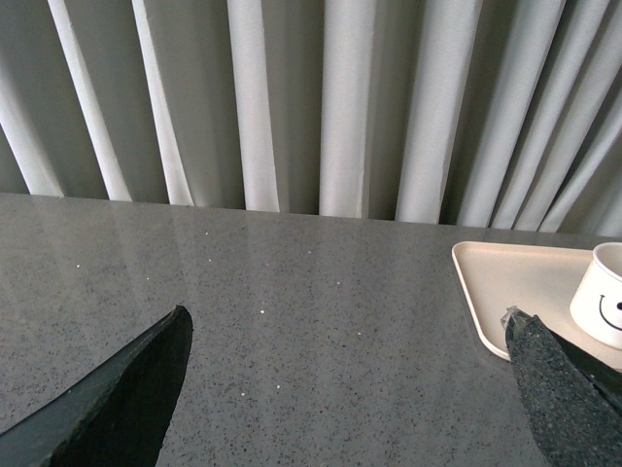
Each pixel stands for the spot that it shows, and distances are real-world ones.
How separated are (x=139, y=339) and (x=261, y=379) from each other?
12.37 inches

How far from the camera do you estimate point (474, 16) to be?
0.46m

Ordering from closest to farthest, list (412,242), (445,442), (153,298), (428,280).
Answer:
1. (445,442)
2. (153,298)
3. (428,280)
4. (412,242)

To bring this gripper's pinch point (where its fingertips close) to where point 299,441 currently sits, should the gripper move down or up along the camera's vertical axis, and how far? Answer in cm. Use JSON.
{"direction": "down", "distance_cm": 14.9}

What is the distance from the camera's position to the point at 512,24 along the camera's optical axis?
48.7 cm

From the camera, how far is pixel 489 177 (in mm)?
589

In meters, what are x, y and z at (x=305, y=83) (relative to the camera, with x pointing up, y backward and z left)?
(0.235, -0.582, 0.007)

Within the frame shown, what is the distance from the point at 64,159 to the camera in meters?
0.69

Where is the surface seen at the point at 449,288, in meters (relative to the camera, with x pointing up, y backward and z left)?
(-0.064, -0.505, -0.182)

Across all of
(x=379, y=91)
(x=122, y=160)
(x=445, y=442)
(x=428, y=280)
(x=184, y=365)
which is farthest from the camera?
(x=122, y=160)

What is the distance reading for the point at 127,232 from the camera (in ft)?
2.01

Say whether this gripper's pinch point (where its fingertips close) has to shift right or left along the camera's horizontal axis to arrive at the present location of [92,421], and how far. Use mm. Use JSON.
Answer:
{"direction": "left", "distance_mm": 44}

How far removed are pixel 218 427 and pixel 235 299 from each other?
16.8cm

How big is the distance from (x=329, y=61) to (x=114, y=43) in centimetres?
32.1

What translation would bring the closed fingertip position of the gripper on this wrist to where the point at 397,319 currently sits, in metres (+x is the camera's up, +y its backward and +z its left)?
(-0.072, -0.351, -0.094)

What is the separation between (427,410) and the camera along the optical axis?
35.3cm

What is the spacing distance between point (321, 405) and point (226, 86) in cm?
48.5

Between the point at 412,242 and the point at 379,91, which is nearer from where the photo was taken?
the point at 379,91

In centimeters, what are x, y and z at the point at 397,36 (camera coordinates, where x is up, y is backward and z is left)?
(27.5, -52.3, -11.9)

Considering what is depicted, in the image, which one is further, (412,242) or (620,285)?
(412,242)

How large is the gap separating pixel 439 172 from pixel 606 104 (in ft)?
0.75

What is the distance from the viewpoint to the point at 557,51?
0.48 meters

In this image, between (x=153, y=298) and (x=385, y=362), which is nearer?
(x=385, y=362)

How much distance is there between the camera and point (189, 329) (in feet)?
0.33

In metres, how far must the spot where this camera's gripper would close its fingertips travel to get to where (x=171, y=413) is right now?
0.05

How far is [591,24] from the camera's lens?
451mm

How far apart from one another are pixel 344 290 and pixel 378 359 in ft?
0.38
